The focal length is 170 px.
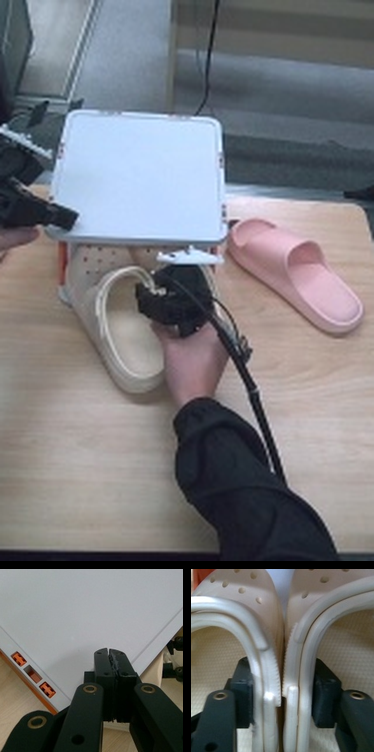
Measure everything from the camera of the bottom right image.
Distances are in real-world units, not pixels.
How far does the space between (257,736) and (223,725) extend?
36mm

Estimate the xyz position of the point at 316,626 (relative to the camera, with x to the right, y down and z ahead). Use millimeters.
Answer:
(15, -15, 77)

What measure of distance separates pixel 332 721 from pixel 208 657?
0.445ft

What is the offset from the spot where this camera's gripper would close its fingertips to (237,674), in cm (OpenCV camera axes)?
(-1.9, 0.1, -3.1)

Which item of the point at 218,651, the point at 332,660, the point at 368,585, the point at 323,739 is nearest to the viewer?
the point at 368,585

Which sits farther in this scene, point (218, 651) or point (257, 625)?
point (218, 651)

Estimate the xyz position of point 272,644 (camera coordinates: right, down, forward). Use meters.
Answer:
(-0.005, -0.008, 0.080)

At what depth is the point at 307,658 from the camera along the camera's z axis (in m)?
0.080

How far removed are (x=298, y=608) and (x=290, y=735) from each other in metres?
0.080

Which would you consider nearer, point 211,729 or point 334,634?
point 211,729

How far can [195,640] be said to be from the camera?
16.3 cm

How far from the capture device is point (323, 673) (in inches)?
3.32

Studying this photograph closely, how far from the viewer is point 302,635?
0.078m

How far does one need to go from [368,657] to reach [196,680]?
15.8cm

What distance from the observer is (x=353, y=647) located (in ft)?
0.479

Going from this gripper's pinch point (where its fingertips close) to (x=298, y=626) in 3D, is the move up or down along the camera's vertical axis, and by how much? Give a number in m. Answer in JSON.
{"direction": "up", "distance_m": 0.022}

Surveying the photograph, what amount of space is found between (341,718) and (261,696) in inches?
1.45

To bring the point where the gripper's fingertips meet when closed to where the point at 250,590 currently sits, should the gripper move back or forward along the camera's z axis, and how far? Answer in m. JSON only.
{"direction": "forward", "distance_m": 0.033}

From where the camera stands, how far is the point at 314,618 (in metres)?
0.077

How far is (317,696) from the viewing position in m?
0.081

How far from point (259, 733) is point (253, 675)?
0.099 feet

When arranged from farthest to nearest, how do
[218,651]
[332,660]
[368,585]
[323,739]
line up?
[218,651], [332,660], [323,739], [368,585]

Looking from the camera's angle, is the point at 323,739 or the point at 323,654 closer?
the point at 323,739

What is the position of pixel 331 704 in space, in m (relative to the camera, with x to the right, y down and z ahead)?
(0.023, 0.020, 0.080)

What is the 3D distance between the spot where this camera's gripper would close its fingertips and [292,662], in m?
0.033

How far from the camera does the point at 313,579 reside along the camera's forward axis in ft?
0.411

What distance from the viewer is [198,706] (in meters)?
0.147
